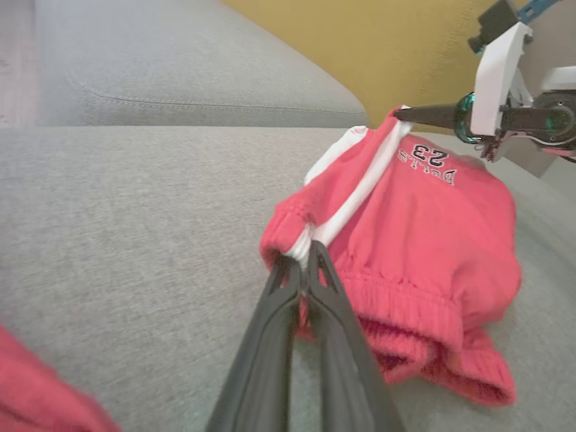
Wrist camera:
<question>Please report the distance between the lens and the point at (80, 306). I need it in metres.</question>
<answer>0.122</answer>
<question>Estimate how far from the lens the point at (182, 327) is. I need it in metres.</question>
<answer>0.126</answer>
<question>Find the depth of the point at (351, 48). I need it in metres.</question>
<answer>0.695</answer>
